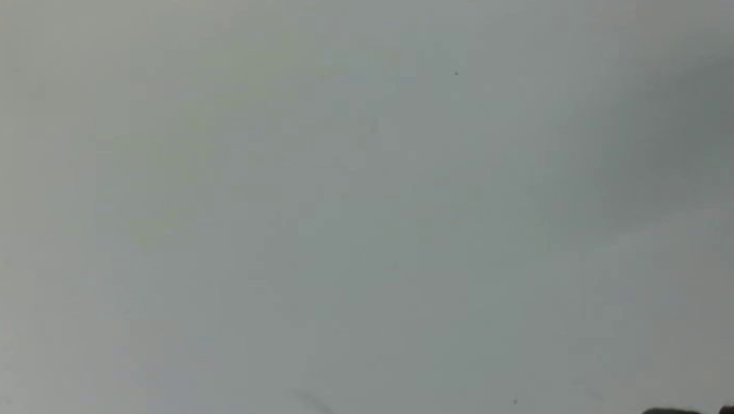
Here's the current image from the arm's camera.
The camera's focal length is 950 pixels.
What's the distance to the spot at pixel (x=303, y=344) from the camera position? 27.0 cm
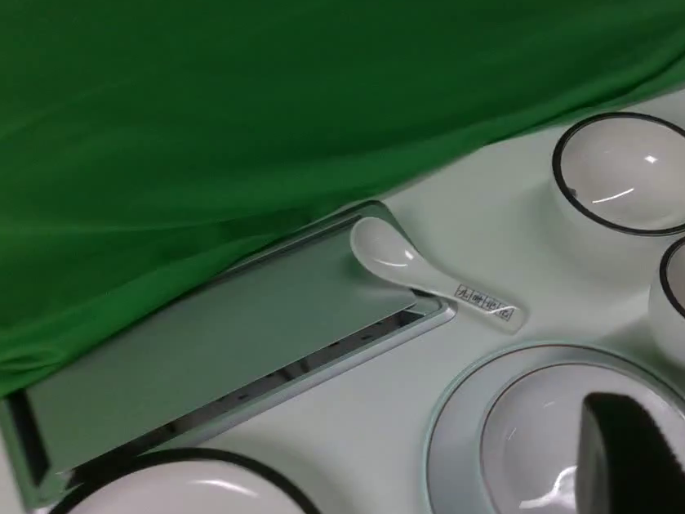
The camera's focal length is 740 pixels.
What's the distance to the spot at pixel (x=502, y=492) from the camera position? 38.5 cm
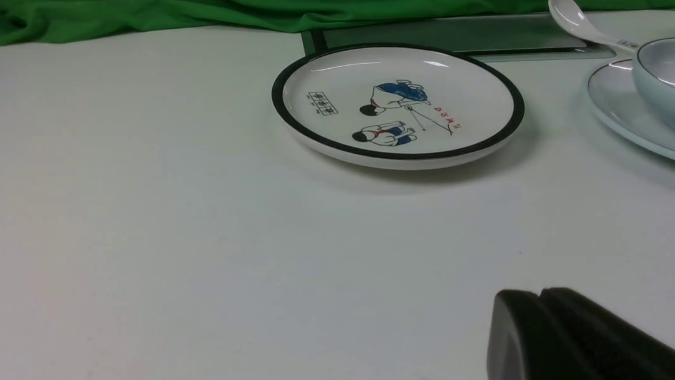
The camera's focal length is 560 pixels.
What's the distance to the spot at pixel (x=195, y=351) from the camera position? 26.1 cm
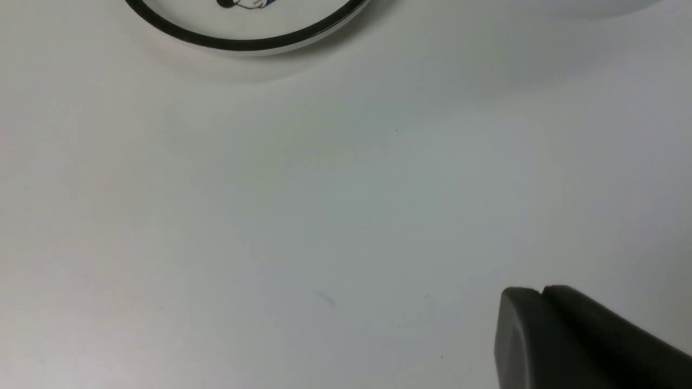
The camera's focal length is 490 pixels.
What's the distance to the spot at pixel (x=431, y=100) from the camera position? 30.7 cm
